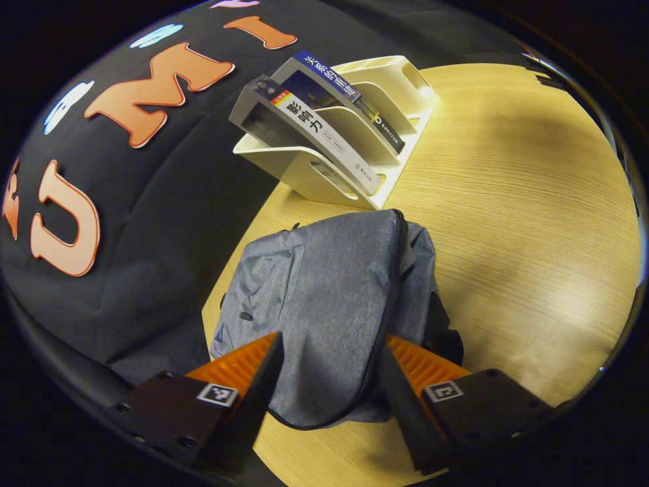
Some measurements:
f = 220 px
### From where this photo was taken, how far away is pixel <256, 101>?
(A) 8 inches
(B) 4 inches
(A) 8 inches

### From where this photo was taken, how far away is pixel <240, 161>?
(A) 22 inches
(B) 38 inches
(A) 22 inches

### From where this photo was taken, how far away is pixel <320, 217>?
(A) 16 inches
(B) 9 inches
(A) 16 inches

